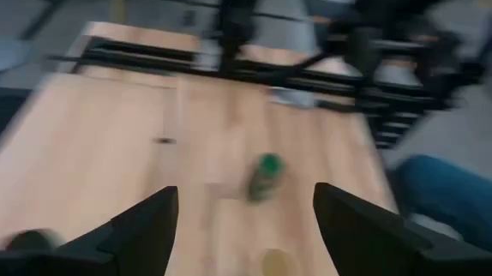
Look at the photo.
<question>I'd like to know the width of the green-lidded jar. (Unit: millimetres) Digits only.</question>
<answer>44</answer>
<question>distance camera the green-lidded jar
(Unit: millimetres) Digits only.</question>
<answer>455</answer>
